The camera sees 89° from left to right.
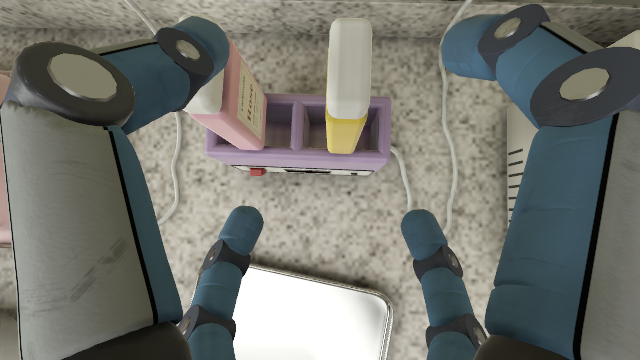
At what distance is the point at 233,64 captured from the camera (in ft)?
0.636

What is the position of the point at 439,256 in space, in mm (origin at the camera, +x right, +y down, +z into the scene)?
(53, 34, 145)

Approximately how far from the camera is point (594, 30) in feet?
1.288

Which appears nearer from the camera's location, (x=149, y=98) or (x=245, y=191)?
(x=149, y=98)

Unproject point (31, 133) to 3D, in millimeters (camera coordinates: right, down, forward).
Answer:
(-44, -7, 50)

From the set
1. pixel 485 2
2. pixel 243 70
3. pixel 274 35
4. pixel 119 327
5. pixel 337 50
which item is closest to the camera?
pixel 119 327

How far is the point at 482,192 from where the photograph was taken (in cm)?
40.7

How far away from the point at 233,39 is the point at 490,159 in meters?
0.368

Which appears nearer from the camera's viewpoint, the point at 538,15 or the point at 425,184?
the point at 538,15

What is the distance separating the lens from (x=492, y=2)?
1.165 feet

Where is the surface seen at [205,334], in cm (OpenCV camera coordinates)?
(-4.1, 5.6, 11.7)

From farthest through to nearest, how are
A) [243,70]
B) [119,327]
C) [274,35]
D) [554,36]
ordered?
[274,35], [243,70], [554,36], [119,327]

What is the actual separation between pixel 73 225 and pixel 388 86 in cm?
41.7

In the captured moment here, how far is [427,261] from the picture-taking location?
14.8 centimetres

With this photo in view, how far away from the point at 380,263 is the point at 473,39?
0.344 m

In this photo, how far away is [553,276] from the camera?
0.143 ft

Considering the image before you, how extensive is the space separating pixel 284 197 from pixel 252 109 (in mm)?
189

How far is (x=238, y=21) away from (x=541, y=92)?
1.362 ft

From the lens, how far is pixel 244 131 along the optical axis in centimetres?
22.7

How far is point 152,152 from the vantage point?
42.6 cm

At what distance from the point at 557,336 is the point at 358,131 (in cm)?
17.1

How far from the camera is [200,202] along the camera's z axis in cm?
41.8

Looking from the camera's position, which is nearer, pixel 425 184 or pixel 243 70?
pixel 243 70
